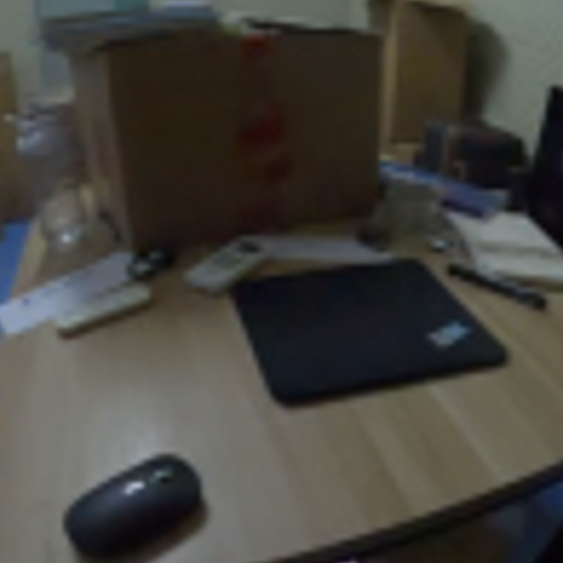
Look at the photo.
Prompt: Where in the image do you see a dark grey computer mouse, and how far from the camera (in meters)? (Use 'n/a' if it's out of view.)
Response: 135,496, 0.299 m

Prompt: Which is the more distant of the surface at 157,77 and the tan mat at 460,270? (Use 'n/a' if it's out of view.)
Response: n/a

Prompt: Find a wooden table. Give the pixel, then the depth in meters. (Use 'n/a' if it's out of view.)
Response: 462,439, 0.389 m

